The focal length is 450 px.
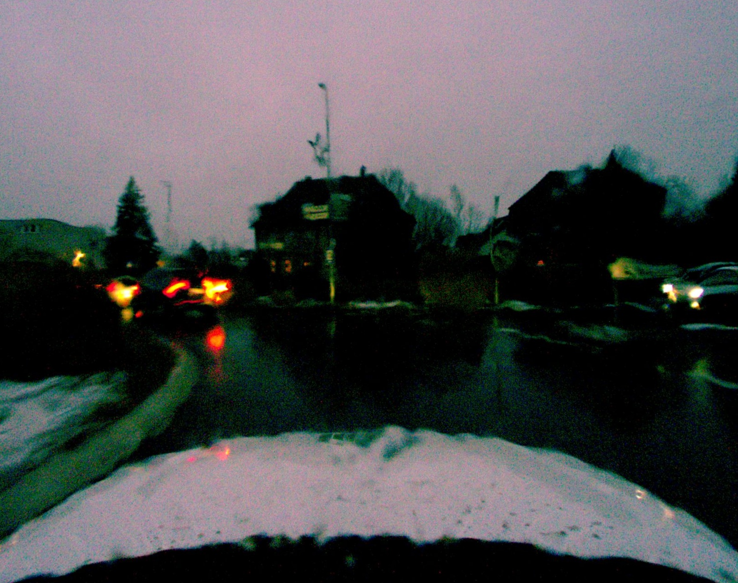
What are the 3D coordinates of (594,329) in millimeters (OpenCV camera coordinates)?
(4862, 797, 10151)

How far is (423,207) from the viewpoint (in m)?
24.1

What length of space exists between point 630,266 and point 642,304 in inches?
261

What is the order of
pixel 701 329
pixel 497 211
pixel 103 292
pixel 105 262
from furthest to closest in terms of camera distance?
1. pixel 105 262
2. pixel 497 211
3. pixel 701 329
4. pixel 103 292

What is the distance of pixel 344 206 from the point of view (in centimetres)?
1742

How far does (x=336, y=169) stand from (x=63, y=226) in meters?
74.4

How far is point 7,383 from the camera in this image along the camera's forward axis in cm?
483

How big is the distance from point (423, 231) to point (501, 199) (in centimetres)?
685

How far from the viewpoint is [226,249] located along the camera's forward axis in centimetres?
3316

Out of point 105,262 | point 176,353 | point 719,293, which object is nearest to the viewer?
point 176,353

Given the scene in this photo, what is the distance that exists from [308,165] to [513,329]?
10432mm

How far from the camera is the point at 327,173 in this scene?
678 inches

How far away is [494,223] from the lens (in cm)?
1600

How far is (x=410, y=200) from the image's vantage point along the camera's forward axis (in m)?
24.4

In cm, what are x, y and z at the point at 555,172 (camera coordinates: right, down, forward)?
(1636, -1045, 4019)

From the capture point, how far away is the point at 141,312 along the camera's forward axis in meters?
7.26

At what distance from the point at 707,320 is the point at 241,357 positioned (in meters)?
10.1

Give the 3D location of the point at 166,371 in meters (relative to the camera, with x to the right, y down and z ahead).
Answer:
(-2.65, 1.02, 5.88)

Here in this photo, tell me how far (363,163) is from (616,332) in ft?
35.5

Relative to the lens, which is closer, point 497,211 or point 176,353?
point 176,353

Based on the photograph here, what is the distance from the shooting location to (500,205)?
15903 mm

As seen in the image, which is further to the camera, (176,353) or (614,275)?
(614,275)

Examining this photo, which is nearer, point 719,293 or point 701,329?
point 701,329
